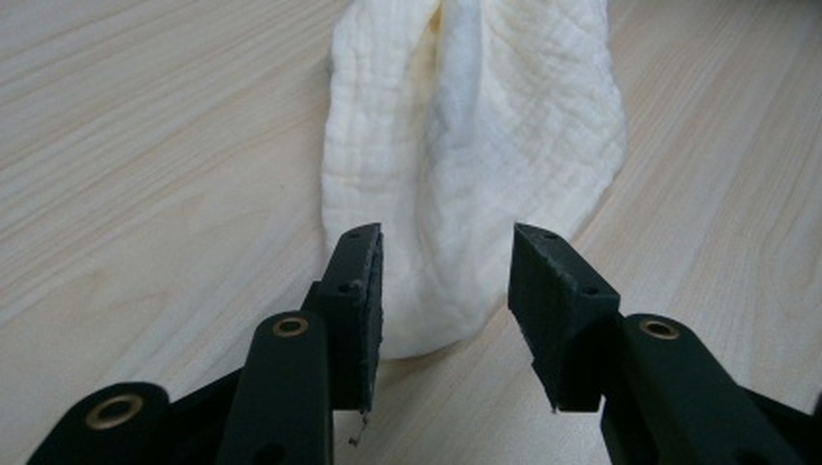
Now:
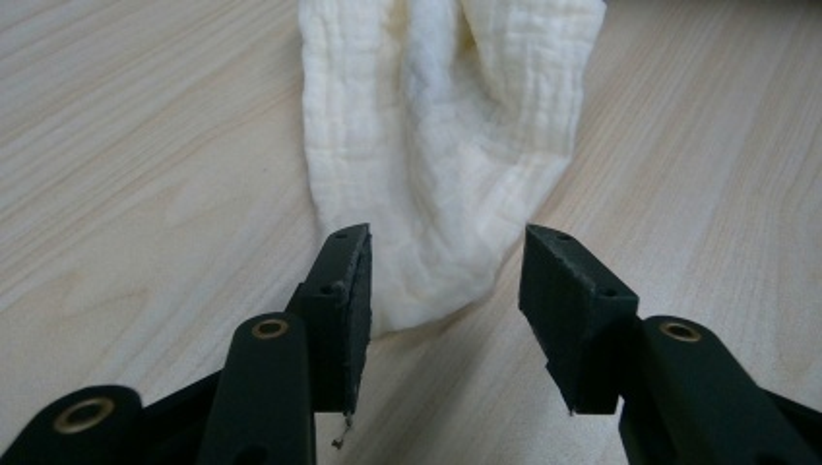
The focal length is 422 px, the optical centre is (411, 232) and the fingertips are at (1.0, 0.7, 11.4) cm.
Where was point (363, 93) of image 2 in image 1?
[383, 128]
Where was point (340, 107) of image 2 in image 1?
[360, 138]
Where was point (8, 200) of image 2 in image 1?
[42, 201]
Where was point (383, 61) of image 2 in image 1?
[404, 100]
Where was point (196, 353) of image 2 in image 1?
[210, 355]
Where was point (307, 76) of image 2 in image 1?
[333, 104]
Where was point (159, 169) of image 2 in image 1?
[184, 180]
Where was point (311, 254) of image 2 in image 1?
[321, 269]
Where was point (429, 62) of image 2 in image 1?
[453, 108]
